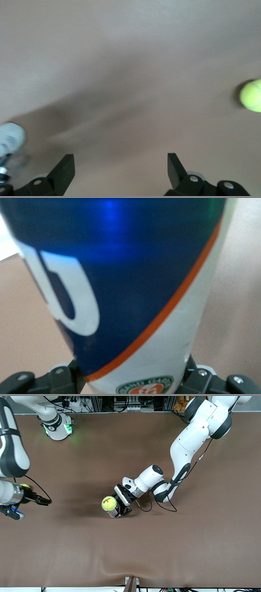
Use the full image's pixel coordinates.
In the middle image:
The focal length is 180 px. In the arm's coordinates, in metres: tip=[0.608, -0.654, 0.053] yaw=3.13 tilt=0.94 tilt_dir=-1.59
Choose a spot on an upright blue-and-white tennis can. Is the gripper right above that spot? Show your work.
Upright blue-and-white tennis can: at (137, 294)
Where the gripper would land: (138, 382)
Offset right in the image: about 0.006 m
Offset up in the image: about -0.034 m (measured parallel to the ground, though from here the point appears above the landing spot)
Image right, in the arm's axes = (cos(yaw), sin(yaw)) = (cos(3.13), sin(3.13)) = (-1.000, 0.012)
Image up, in the arm's axes = (-sin(yaw), cos(yaw)) = (-0.012, -1.000)
Move = offset right * image right + offset up * image up = 0.006 * (-1.000, 0.012) + (-0.034) * (-0.012, -1.000) = (-0.006, 0.034) m
New position = tip + move = (0.608, -0.654) + (-0.006, 0.034) = (0.602, -0.620) m
Length of the move = sqrt((-0.006)^2 + 0.034^2) = 0.035 m
Lined up (within 0.02 m)? 0.035 >= 0.02, so no
